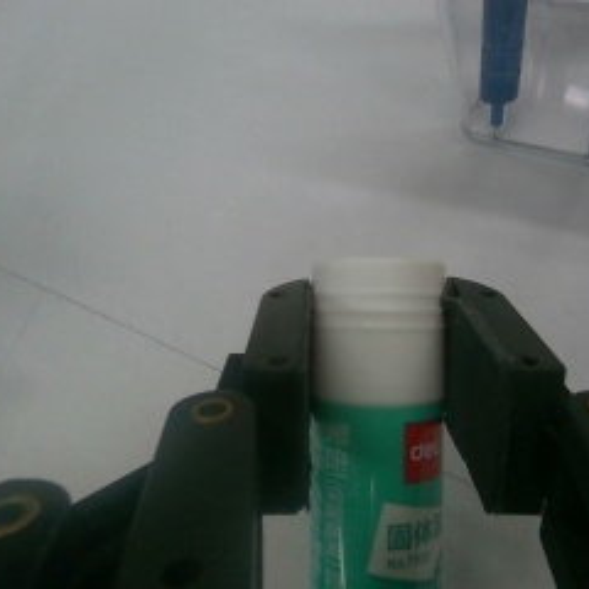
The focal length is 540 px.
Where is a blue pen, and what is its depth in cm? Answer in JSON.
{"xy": [501, 55], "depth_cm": 14.4}
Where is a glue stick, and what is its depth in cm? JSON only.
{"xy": [379, 406], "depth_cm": 8.6}
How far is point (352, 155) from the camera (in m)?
0.187
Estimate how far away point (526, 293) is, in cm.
15.1
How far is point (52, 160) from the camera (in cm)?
24.4
